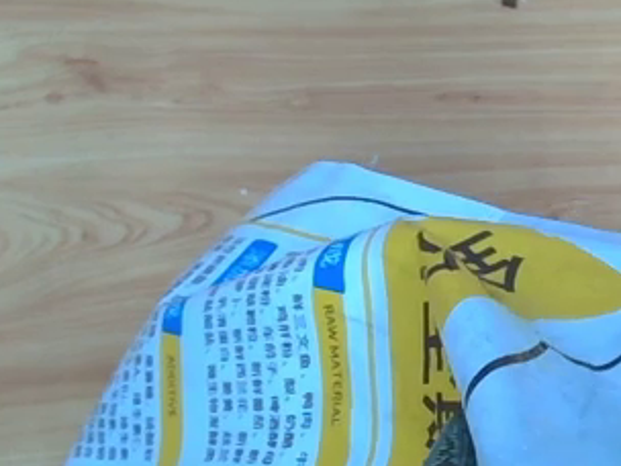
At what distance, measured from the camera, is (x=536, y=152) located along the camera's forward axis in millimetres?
444

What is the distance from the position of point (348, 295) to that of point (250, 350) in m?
0.02

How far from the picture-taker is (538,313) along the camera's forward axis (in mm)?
139

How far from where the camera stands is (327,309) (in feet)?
0.48

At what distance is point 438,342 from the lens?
137mm

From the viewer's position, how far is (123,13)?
485 millimetres

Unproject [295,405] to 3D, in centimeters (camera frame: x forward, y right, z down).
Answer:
(14.2, -0.2, 2.7)

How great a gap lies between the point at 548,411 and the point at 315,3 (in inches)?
15.47

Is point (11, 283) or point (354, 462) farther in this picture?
point (11, 283)

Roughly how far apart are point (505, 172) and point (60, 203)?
212 mm

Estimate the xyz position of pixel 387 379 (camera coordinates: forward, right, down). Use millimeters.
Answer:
(137, 12, 23)

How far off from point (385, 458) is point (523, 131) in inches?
13.55

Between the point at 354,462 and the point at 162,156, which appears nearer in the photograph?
the point at 354,462

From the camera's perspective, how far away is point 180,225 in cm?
44.0

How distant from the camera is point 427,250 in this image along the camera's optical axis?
0.15m

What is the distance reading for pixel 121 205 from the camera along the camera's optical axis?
0.45 m

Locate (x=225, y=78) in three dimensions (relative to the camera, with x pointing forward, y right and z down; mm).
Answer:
(468, -39, -75)

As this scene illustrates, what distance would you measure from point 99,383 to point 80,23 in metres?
0.18

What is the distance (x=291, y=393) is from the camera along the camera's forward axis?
0.14 m

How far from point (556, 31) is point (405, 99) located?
9.2 centimetres

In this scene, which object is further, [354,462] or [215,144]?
[215,144]
